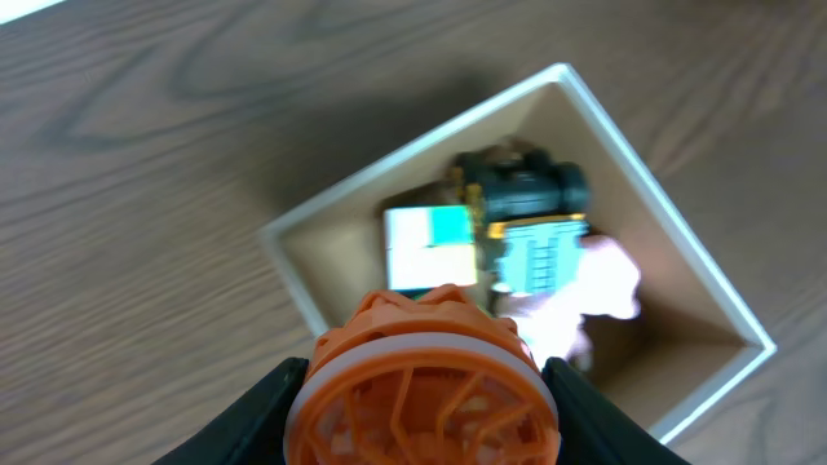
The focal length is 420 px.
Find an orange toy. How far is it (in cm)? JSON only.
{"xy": [423, 394], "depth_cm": 7.3}
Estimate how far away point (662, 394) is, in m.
0.220
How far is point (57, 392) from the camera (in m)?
0.267
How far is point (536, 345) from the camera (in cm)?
24.9
